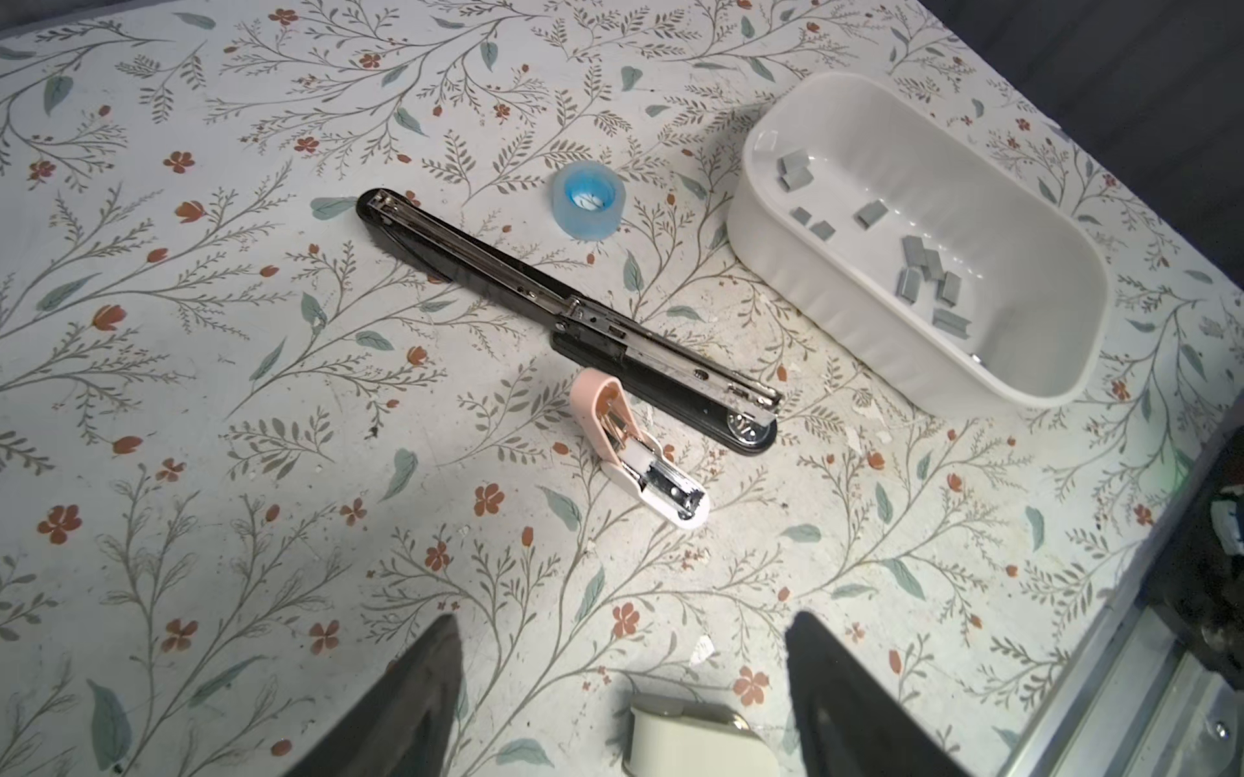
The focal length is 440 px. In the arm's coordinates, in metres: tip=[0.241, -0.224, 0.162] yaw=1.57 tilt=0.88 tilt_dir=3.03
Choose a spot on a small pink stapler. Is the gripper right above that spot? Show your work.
Small pink stapler: at (637, 467)
Where the gripper would land: (580, 611)
Gap right in the picture ~ 0.028 m
Gap up in the picture ~ 0.068 m
Picture right, in the arm's axes = (cos(yaw), sin(yaw)) = (cos(1.57), sin(1.57)) = (0.001, 1.000)
Picture up, in the arm's axes = (-sin(yaw), cos(yaw)) = (-1.000, 0.001)
Move = gap right * picture right + gap up * picture up = 0.028 * (0.001, 1.000) + 0.068 * (-1.000, 0.001) = (-0.068, 0.028) m
New position = tip + move = (0.241, -0.224) + (-0.068, 0.028) = (0.173, -0.196) m
Length of the move = sqrt((-0.068)**2 + 0.028**2) = 0.074 m
Lined up (within 0.02 m)? 0.074 >= 0.02, so no
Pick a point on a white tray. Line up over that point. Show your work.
White tray: at (1034, 298)
Where the gripper would land: (580, 611)
Gap right in the picture ~ 0.333 m
Gap up in the picture ~ 0.195 m
Picture right, in the arm's axes = (cos(yaw), sin(yaw)) = (cos(1.57), sin(1.57)) = (0.001, 1.000)
Picture up, in the arm's axes = (-sin(yaw), cos(yaw)) = (-1.000, 0.001)
Move = gap right * picture right + gap up * picture up = 0.333 * (0.001, 1.000) + 0.195 * (-1.000, 0.001) = (-0.195, 0.333) m
New position = tip + move = (0.241, -0.224) + (-0.195, 0.333) = (0.046, 0.109) m
Length of the move = sqrt((-0.195)**2 + 0.333**2) = 0.386 m
Lined up already (within 0.02 m)? 0.386 >= 0.02, so no
